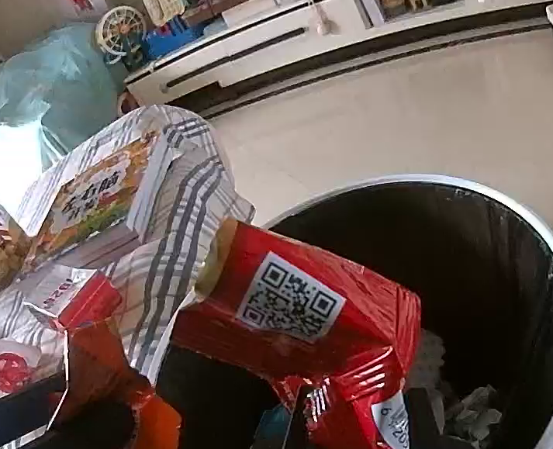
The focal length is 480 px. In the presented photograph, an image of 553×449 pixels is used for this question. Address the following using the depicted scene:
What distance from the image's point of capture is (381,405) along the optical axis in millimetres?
94

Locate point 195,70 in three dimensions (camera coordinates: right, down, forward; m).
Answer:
(-0.345, -0.634, 1.885)

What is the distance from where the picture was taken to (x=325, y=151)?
1.35 m

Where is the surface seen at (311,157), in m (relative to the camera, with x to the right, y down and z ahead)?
(0.097, -0.193, 1.359)

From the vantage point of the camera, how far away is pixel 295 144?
4.797 ft

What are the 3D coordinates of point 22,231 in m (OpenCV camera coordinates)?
(-0.321, 0.001, 0.540)

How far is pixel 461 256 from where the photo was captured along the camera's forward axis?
0.742 feet

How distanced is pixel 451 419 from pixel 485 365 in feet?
0.13

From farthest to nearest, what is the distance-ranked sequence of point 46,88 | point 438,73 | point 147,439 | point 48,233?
point 46,88
point 438,73
point 48,233
point 147,439

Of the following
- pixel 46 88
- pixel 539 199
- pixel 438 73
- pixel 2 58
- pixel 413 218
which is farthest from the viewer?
pixel 2 58

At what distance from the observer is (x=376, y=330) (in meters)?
0.10

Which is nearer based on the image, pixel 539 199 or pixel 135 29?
pixel 539 199

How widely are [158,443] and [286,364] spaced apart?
7.9 centimetres

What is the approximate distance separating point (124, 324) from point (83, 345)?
0.524 feet

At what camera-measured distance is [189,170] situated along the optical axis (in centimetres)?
46.5

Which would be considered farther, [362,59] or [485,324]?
[362,59]

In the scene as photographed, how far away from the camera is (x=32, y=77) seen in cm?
192.4

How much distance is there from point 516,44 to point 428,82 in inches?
13.05

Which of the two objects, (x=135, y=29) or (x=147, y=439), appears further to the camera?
(x=135, y=29)

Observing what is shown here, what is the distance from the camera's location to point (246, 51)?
69.92 inches

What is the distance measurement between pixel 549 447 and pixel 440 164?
101.7 cm

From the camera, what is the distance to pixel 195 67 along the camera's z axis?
1.88 m

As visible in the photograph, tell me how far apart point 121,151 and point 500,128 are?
905 millimetres
